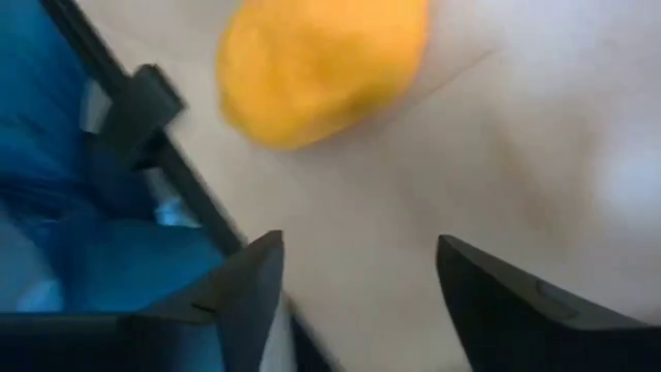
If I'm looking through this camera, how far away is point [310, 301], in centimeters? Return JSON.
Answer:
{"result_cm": 16.7}
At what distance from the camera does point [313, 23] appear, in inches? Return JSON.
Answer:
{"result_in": 3.3}
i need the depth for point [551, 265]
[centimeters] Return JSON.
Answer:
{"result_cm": 12.6}
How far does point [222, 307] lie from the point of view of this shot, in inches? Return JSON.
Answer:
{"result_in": 2.3}
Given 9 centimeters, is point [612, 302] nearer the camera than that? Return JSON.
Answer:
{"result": false}
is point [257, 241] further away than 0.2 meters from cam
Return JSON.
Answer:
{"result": false}
